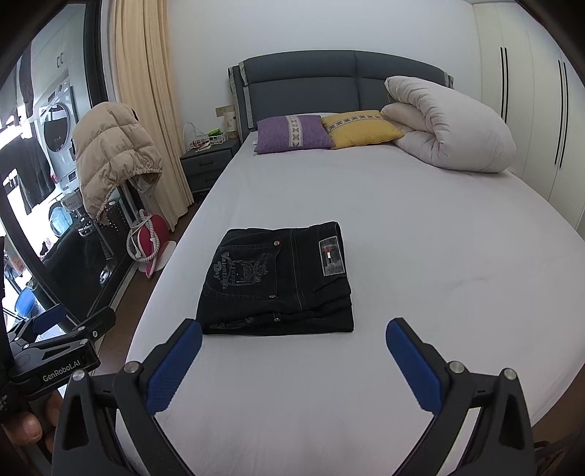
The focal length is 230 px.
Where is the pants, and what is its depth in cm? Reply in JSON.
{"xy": [278, 282], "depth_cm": 38.3}
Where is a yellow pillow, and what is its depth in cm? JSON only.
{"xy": [360, 128], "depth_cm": 106.0}
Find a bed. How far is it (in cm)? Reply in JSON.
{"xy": [421, 256], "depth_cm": 41.2}
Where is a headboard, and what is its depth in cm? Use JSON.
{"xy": [311, 84], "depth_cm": 145.9}
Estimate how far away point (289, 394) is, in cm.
25.3
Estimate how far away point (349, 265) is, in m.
0.417
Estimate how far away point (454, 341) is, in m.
0.266
